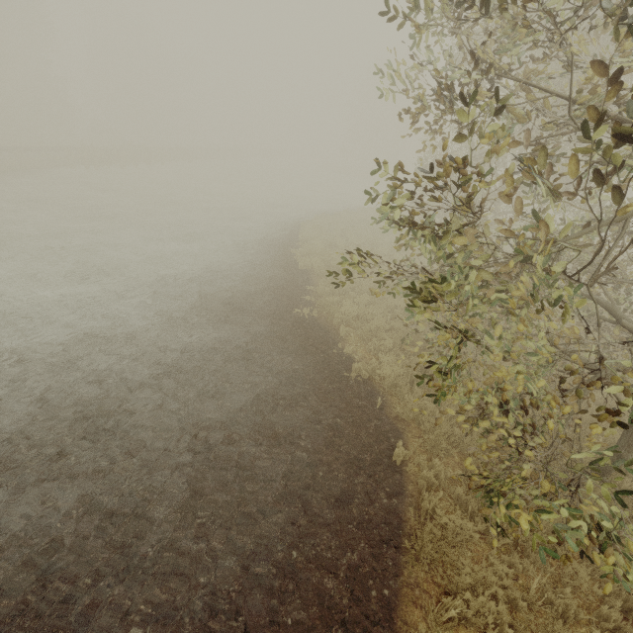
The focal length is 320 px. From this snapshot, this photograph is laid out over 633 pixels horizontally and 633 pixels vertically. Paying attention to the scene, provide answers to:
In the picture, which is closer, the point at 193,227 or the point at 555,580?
the point at 555,580

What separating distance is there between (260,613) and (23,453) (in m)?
4.46

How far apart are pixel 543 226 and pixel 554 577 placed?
4846 mm

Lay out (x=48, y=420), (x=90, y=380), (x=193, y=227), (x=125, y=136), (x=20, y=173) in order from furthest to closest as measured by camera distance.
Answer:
(x=125, y=136), (x=20, y=173), (x=193, y=227), (x=90, y=380), (x=48, y=420)

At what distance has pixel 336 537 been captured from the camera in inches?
178

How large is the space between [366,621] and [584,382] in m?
3.71

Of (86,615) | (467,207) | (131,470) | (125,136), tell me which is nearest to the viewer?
(467,207)

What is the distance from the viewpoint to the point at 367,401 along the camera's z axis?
22.8ft

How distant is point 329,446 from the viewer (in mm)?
5828

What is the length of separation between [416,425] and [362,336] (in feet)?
10.1

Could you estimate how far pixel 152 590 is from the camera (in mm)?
3791

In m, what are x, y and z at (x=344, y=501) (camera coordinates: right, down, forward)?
(0.44, 2.91, 4.97)

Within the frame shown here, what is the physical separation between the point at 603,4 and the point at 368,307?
8.68 meters

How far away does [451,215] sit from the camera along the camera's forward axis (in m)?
3.19

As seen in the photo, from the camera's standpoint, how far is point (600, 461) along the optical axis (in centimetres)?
285

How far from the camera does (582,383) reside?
237 centimetres

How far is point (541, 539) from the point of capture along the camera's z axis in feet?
8.23

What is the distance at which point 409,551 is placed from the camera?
14.6ft

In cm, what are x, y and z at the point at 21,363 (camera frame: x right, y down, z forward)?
(-634, 101, 680)

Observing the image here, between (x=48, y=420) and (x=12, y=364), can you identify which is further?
(x=12, y=364)

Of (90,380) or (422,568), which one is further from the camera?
(90,380)

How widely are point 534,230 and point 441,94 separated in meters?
1.87
